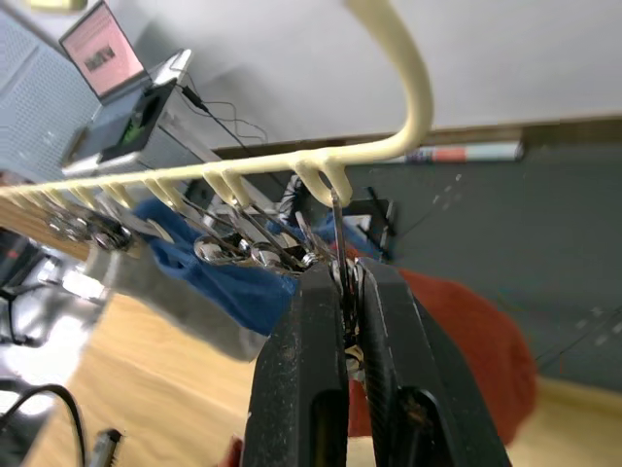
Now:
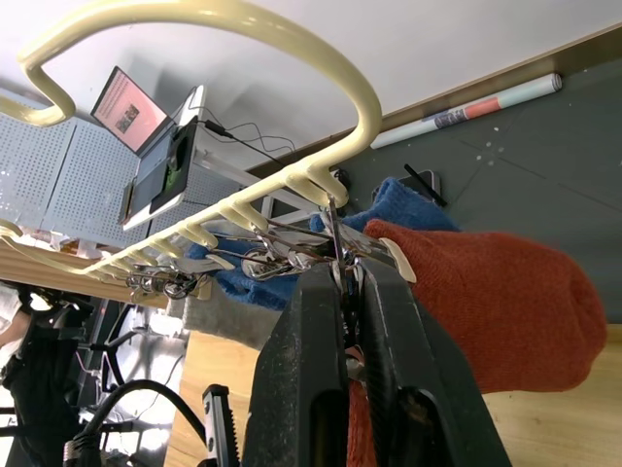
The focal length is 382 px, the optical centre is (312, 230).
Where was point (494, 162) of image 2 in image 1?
[448, 207]
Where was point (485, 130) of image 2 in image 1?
[447, 176]
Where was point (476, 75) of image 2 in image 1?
[453, 123]
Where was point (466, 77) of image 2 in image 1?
[444, 122]
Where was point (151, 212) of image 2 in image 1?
[98, 163]
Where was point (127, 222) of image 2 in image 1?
[68, 166]
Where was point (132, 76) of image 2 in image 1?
[117, 16]
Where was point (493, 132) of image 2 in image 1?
[454, 180]
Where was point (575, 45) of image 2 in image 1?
[543, 123]
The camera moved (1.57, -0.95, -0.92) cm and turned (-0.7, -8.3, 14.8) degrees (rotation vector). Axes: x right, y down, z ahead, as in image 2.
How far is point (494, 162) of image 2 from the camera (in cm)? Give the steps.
Same point in image 1: (448, 207)
Lens distortion: small
Without the rotation = (448, 207) rotated by (0.7, 8.3, -14.8) degrees = (502, 157)
Shift in x = 502 − 494 = 8 px, too small to triangulate
Depth ≈ 103.4 cm
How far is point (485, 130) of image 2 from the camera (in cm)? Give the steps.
Same point in image 1: (447, 176)
Lens distortion: small
Without the rotation = (447, 176) rotated by (0.7, 8.3, -14.8) degrees = (492, 126)
Shift in x = 492 − 485 = 7 px, too small to triangulate
Depth ≈ 108.3 cm
